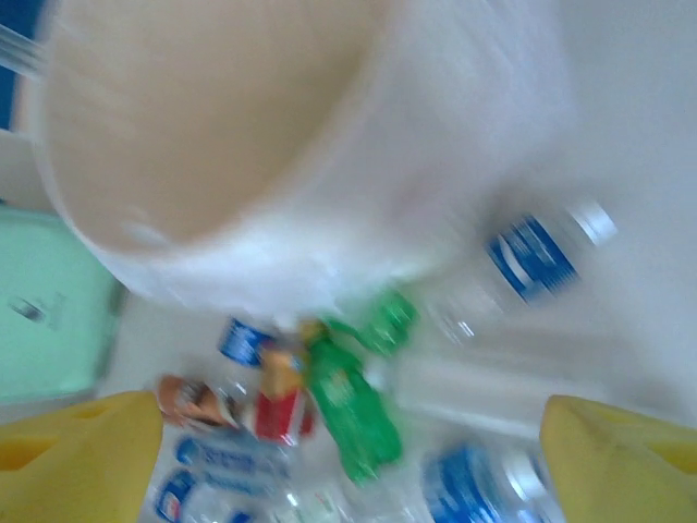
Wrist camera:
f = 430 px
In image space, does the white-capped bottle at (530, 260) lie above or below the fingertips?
In the photo, the white-capped bottle at (530, 260) is above the fingertips.
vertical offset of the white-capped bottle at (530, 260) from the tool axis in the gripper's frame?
You'd move 3.0 in down.
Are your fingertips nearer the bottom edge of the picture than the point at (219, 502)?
No.
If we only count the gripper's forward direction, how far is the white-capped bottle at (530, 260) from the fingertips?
That'd be 9.0 in.
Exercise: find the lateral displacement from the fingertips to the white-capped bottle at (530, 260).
Should be 5.5 in to the right.
